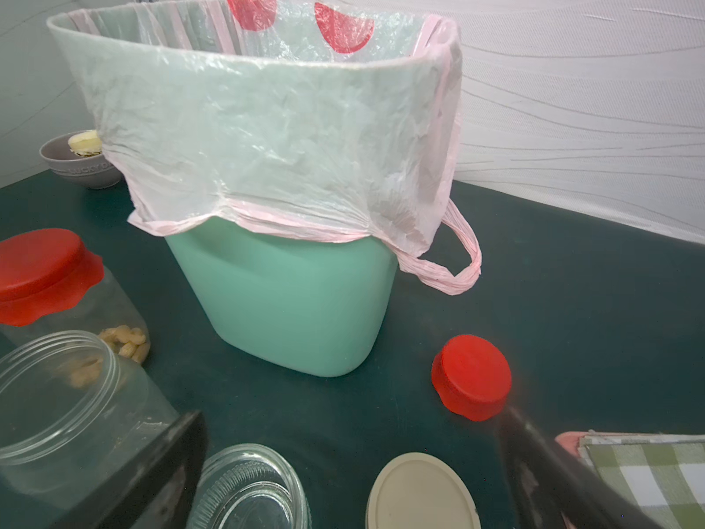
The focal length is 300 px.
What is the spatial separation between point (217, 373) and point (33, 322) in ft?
0.475

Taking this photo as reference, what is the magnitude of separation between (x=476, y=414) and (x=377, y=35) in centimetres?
33.0

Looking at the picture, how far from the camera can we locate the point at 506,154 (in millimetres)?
556

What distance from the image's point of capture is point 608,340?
14.03 inches

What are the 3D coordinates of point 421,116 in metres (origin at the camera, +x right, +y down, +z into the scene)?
(0.032, -0.065, 0.138)

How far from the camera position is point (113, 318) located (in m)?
0.258

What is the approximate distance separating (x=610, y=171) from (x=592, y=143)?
59 mm

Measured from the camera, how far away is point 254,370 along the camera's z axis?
30.7cm

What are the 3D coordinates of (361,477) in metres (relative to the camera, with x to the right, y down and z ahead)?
(0.008, 0.164, 0.249)

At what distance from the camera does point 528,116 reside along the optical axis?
50.6 centimetres

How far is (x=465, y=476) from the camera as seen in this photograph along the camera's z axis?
0.832 feet

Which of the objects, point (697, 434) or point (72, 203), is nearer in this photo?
point (697, 434)

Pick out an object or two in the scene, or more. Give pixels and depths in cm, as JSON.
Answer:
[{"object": "loose round beige lid", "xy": [422, 491], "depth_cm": 23.0}]

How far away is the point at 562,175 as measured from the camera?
21.29 inches

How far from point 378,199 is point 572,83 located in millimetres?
504

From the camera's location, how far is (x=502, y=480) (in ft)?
0.831

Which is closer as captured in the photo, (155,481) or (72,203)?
(155,481)

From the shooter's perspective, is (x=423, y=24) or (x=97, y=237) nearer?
(x=423, y=24)
